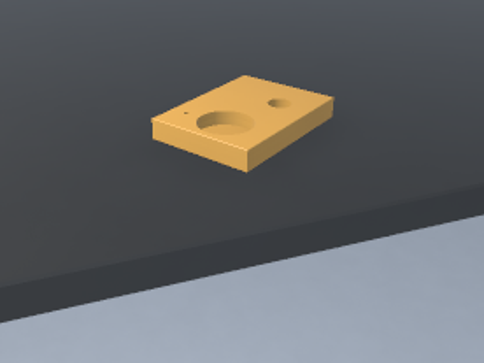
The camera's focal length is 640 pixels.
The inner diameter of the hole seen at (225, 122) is 5.0 cm.
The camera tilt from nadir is 61 degrees.
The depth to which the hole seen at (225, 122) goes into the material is 1.3 cm.
